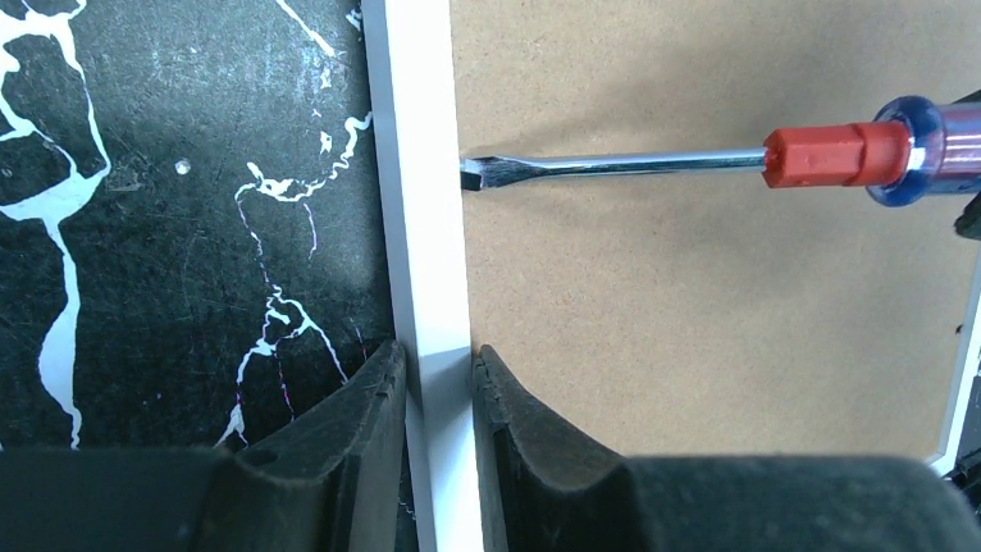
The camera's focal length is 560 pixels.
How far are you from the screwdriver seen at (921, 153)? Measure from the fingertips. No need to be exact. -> About 117 millimeters.
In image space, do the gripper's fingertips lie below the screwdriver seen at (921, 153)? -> Yes.
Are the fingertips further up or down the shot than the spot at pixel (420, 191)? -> Down.
